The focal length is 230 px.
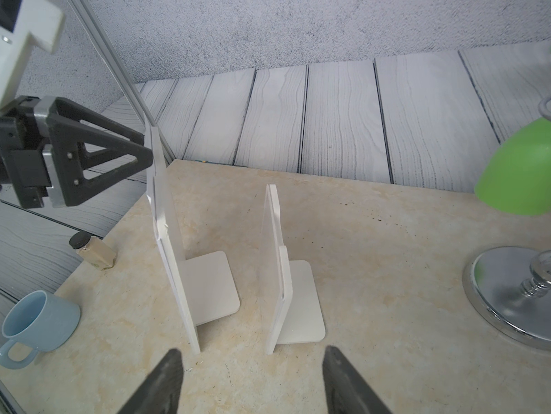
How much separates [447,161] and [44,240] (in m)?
0.94

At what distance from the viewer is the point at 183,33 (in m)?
0.55

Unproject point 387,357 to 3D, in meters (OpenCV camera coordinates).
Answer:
(0.166, 0.210, 0.352)

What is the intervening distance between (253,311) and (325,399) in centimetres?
37.9

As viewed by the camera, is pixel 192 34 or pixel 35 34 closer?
pixel 35 34

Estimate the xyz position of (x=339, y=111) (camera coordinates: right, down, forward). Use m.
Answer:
(0.137, -0.192, 0.531)

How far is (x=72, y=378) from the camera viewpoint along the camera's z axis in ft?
1.29

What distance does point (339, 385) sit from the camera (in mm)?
71

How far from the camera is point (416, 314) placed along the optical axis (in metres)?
0.38

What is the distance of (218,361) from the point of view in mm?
379

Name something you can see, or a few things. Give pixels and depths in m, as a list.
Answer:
- small black-capped bottle [96, 252]: 0.506 m

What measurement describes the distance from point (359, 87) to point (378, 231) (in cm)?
26.9

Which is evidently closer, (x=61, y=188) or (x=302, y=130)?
(x=61, y=188)

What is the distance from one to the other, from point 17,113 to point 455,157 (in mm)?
623

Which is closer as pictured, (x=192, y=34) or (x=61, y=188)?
(x=61, y=188)

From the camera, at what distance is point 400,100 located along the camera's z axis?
0.47m

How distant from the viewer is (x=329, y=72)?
19.55 inches

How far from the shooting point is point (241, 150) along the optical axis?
0.70 m
